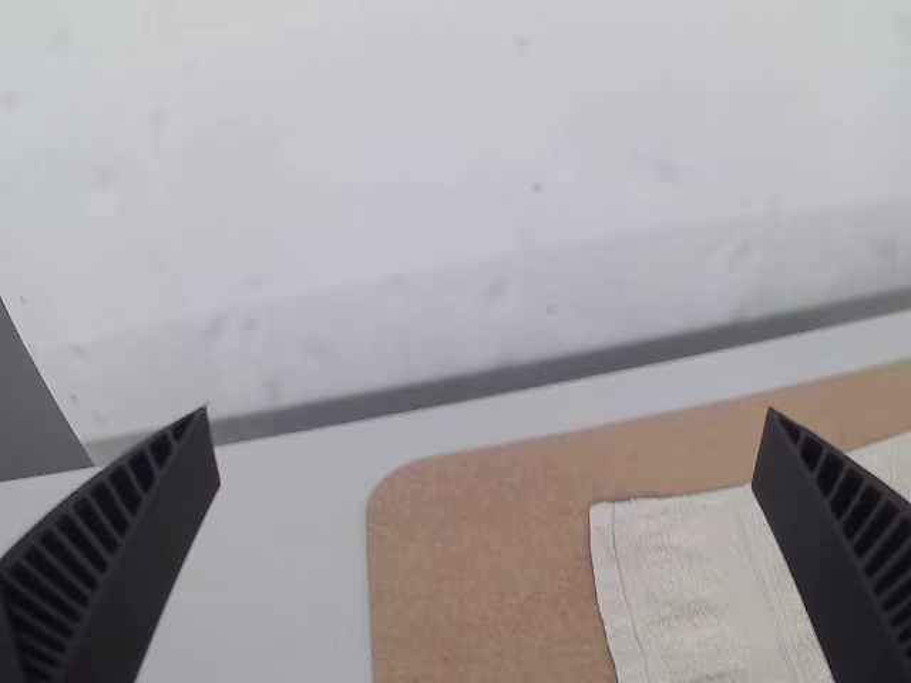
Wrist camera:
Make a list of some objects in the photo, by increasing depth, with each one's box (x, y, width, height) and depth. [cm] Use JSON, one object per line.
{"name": "white cloth", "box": [589, 434, 322, 249], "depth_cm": 36.9}
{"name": "brown cork mat", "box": [367, 364, 544, 319], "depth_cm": 40.0}

